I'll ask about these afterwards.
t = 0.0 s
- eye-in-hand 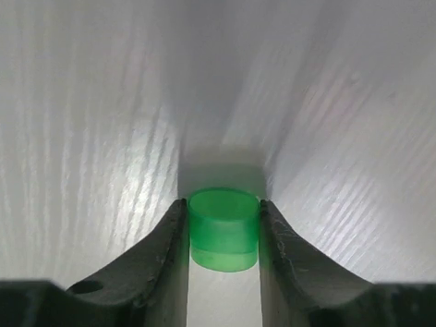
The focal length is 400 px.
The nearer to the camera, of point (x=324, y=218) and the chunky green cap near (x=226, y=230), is the chunky green cap near (x=226, y=230).
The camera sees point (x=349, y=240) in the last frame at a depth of 7 inches.
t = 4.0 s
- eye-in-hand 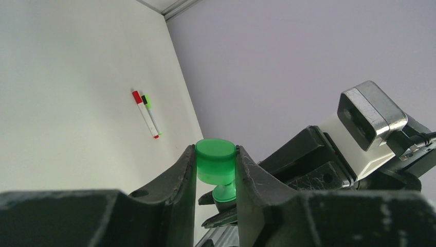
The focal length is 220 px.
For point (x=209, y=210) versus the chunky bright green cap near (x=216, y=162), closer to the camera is the chunky bright green cap near (x=216, y=162).
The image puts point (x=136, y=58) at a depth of 23 inches.
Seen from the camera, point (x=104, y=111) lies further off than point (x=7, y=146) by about 6 inches.
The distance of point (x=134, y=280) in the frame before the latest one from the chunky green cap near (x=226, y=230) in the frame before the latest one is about 2 inches.
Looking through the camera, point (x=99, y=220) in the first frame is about 6 inches away.
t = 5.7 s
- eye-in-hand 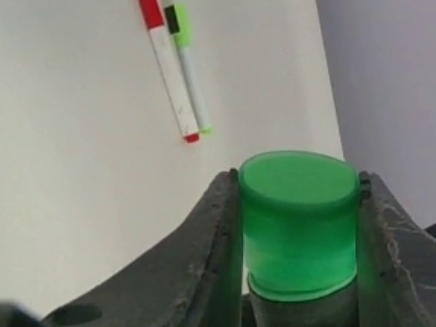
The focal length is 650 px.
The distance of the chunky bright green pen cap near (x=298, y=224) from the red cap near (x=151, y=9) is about 16 inches.
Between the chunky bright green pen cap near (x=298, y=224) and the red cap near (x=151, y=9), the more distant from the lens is the red cap.
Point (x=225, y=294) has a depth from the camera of 4 inches.
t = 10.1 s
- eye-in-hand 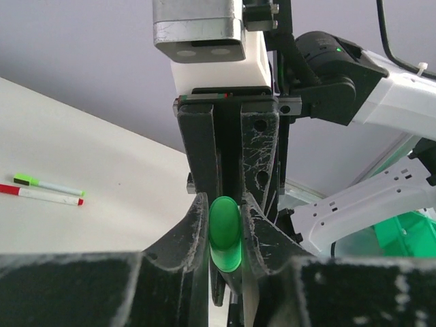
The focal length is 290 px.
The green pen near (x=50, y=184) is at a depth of 19 inches.
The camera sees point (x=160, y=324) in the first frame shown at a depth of 3 inches.
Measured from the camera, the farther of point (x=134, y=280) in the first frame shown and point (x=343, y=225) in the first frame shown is point (x=343, y=225) in the first frame shown.
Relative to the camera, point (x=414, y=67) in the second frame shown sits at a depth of 22 inches.
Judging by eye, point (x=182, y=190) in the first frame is 6 inches from the camera.
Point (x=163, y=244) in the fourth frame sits 3 inches from the camera.
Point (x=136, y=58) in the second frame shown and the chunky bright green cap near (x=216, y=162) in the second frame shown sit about 21 inches from each other.
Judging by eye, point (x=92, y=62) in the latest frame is 26 inches from the camera.
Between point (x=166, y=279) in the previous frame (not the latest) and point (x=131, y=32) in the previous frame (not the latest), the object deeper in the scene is point (x=131, y=32) in the previous frame (not the latest).
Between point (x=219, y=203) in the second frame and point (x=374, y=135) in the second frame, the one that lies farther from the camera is point (x=219, y=203) in the second frame.
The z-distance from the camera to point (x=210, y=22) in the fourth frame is 5 inches.
